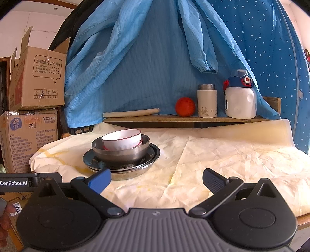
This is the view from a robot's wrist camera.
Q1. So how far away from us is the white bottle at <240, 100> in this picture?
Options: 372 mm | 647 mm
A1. 372 mm

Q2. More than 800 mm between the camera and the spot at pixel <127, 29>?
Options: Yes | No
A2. No

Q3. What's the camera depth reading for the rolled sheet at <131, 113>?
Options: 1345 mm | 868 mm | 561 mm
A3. 561 mm

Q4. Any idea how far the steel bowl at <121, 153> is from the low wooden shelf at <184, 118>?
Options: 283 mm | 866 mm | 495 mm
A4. 283 mm

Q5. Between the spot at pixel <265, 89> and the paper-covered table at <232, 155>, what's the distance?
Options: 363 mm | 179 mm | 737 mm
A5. 363 mm

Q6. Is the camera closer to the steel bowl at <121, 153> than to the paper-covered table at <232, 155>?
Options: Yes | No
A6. Yes

